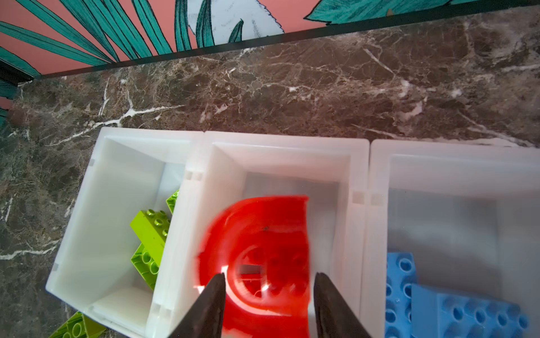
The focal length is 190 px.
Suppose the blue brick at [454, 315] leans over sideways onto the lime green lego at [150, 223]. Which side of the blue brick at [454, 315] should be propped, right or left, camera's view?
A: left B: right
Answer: A
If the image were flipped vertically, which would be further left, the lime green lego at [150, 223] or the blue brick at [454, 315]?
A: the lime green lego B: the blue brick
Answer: A
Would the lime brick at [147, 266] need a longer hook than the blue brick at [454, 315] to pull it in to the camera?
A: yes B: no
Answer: A
